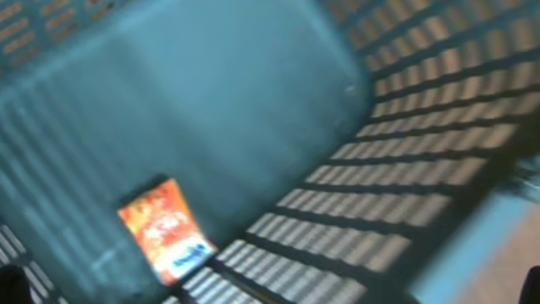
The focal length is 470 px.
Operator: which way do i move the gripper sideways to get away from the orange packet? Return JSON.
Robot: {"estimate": "right"}
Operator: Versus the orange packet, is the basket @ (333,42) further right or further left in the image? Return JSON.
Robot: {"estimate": "right"}
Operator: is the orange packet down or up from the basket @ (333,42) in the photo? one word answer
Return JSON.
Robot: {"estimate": "down"}
